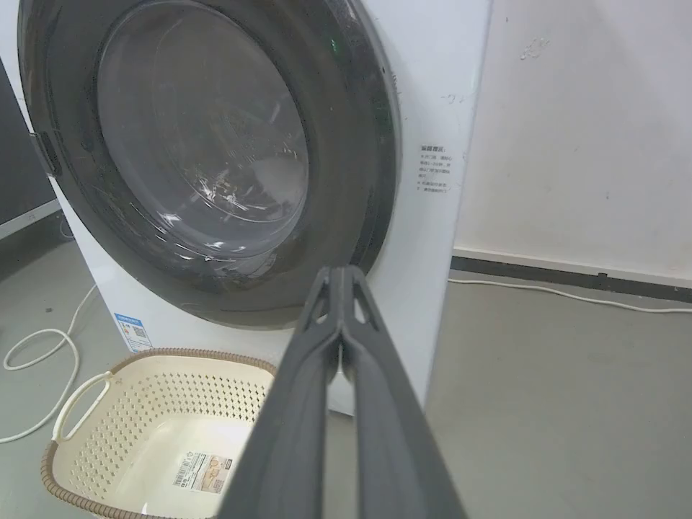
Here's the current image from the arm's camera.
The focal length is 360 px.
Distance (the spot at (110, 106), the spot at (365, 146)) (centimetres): 36
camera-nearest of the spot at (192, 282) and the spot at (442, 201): spot at (442, 201)
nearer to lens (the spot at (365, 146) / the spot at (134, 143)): spot at (365, 146)
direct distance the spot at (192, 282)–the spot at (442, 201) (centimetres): 35
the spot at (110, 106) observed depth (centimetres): 44
